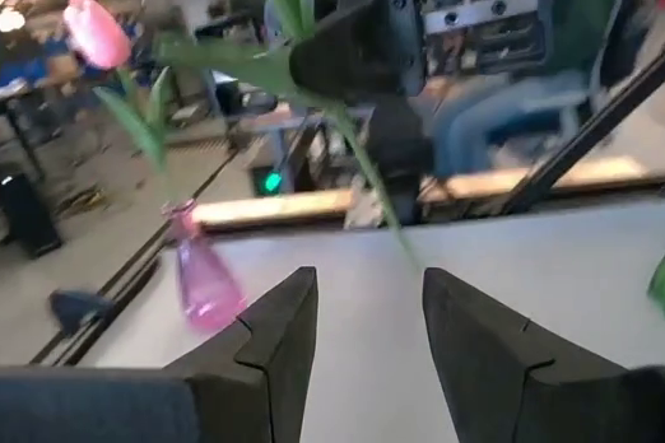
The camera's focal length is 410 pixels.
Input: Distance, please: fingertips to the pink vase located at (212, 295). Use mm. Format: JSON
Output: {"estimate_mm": 383}
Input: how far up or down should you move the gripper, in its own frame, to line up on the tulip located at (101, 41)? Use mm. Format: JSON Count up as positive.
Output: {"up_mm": 74}
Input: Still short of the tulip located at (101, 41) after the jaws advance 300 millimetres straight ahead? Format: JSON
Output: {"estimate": false}
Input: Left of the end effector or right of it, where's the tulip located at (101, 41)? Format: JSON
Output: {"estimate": "left"}
